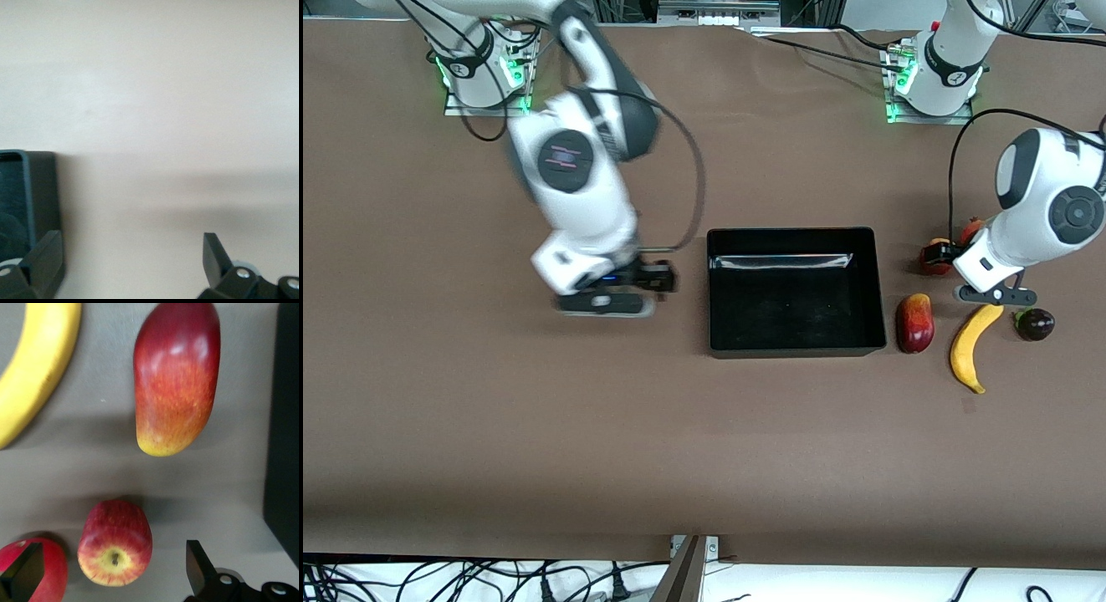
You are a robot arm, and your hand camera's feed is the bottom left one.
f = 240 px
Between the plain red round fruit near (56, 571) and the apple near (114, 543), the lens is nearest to the apple.
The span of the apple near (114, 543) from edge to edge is 0.062 m.
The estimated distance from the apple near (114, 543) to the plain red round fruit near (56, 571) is 0.077 m.
